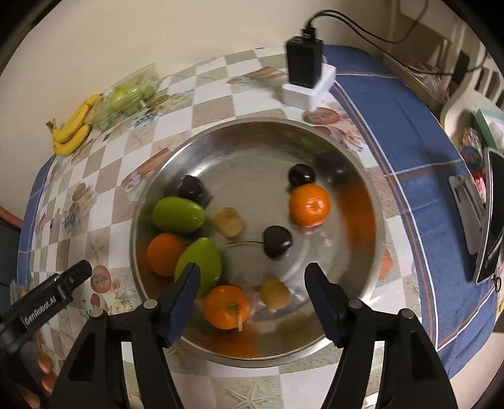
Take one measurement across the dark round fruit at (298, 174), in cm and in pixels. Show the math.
True size ≈ 2.5 cm
Opposite edges: (288, 177), (314, 171)
Size in the image = sqrt((314 - 288)^2 + (177 - 171)^2) = 27 px
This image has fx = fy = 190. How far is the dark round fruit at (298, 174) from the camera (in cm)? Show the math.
Depth = focal length * true size / size in the image = 190 * 2.5 / 27 = 17.6 cm
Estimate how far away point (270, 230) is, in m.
0.161
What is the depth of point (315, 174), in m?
0.174
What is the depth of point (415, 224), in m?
0.153
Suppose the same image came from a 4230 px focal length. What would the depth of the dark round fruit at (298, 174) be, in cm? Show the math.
Depth = focal length * true size / size in the image = 4230 * 2.5 / 27 = 391.7 cm
